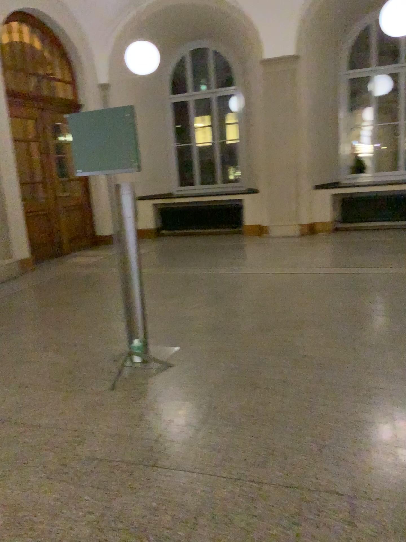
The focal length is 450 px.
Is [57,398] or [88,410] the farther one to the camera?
[57,398]

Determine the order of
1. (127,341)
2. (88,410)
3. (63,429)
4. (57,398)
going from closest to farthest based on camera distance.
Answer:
1. (63,429)
2. (88,410)
3. (57,398)
4. (127,341)

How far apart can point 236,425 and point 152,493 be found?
2.11ft

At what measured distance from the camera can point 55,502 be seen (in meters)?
1.98

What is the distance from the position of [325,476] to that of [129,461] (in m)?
0.94

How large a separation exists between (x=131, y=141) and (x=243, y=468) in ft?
6.60

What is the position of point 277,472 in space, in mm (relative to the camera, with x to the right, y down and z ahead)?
(344, 950, 2068)

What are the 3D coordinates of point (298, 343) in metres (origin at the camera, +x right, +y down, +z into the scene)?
(0.76, 0.61, 3.55)

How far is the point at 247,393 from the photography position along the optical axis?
2.81 metres

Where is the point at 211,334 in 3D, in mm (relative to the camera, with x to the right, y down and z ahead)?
(81, 598, 3879)

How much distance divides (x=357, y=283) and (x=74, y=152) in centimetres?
336

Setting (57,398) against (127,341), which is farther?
(127,341)

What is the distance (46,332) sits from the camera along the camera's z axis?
4234 millimetres

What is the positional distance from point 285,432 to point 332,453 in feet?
0.90

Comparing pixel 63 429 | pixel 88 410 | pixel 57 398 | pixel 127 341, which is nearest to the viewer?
pixel 63 429

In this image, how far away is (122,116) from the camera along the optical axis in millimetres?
2889

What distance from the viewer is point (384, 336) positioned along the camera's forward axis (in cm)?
355

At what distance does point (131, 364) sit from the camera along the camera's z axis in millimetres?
3330

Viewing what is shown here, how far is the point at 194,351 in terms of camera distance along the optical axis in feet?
11.6

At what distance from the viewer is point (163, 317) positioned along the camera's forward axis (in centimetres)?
443

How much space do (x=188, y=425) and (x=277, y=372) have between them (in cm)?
83

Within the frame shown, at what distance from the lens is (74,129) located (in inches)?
117
